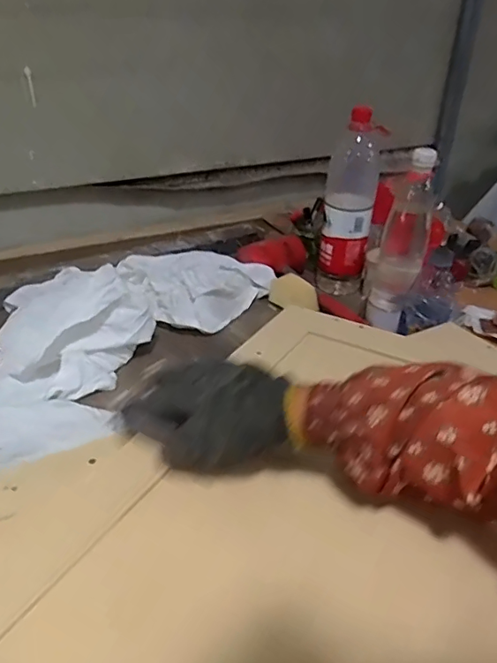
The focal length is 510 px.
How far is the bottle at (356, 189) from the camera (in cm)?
91.8
